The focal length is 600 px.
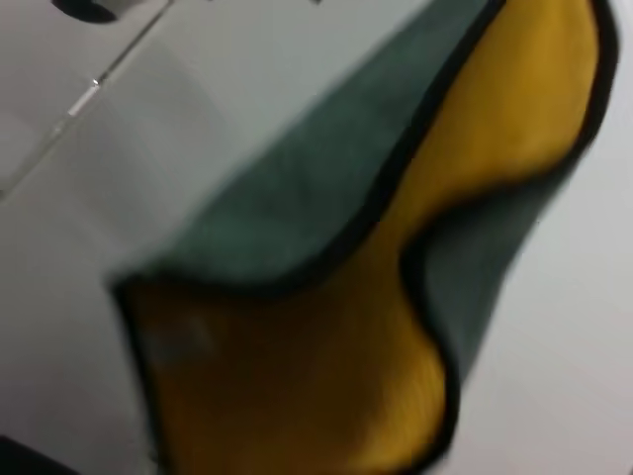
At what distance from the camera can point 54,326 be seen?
57.7 cm

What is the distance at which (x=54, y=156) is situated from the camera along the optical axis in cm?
54.1

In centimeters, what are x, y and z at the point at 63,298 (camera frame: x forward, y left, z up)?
(57.6, 24.7, -5.7)

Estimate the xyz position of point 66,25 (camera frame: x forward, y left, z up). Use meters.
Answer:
(0.524, 0.222, 0.185)

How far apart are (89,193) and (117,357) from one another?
0.571 feet

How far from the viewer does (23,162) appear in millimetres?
526

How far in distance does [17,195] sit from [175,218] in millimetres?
146

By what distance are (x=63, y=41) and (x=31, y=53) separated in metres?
0.030

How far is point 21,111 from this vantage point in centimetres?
51.3

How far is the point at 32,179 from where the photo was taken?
0.535 metres

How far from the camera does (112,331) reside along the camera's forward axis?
61.2 centimetres

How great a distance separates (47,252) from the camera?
55.8cm

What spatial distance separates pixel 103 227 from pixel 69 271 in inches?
2.04

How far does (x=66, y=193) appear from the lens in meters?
0.556

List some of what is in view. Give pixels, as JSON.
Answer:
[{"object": "towel", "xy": [326, 375]}]
